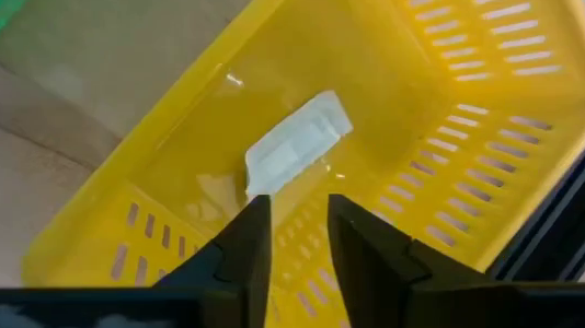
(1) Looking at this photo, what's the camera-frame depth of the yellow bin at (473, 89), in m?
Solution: Roughly 0.160 metres
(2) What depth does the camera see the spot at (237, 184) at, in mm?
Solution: Roughly 142 millimetres
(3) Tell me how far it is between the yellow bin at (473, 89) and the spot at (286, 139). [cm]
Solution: Roughly 8.7 centimetres
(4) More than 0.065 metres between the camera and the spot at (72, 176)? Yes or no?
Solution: Yes
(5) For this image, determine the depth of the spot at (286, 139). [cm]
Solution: Roughly 14.3 centimetres
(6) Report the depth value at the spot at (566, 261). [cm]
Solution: Roughly 21.6 centimetres
